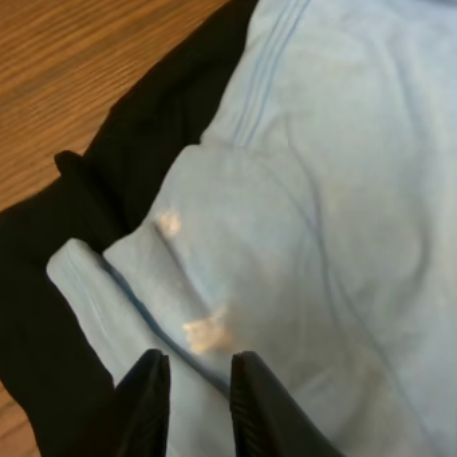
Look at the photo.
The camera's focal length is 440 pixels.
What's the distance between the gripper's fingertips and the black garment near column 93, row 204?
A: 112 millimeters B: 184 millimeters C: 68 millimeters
A
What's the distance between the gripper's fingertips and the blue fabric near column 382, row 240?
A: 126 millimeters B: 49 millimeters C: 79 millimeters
A
